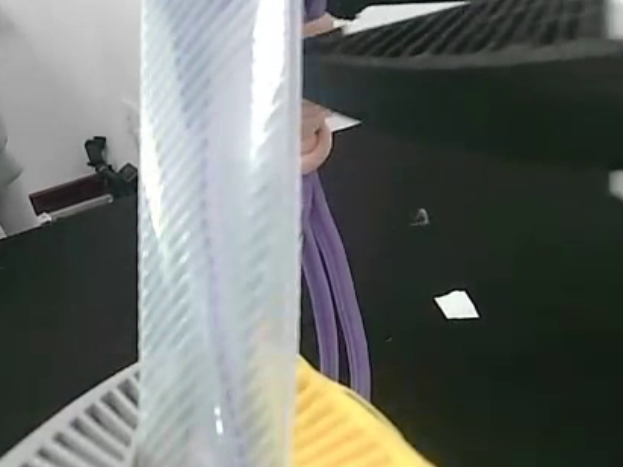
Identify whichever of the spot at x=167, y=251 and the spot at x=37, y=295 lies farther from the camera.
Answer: spot at x=37, y=295
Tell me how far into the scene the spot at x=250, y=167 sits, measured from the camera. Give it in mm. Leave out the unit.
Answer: 131
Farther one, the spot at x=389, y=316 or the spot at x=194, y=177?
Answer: spot at x=389, y=316
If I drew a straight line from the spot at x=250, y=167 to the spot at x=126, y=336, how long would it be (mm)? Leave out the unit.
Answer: 354
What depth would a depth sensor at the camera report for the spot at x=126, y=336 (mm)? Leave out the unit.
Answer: 457
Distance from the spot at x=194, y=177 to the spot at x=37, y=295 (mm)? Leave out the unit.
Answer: 401
